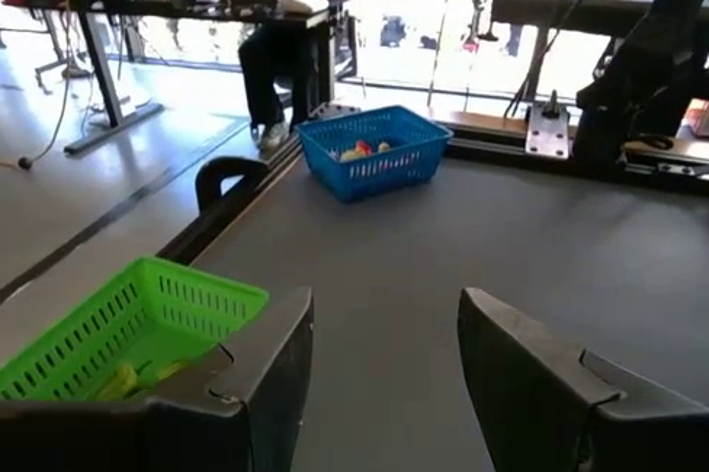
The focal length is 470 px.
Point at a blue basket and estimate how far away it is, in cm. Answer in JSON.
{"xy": [395, 169], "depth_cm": 52.1}
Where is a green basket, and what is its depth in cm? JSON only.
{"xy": [166, 308], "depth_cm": 35.5}
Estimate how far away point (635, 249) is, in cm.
44.8
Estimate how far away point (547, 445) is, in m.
0.07
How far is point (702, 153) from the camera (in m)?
0.58
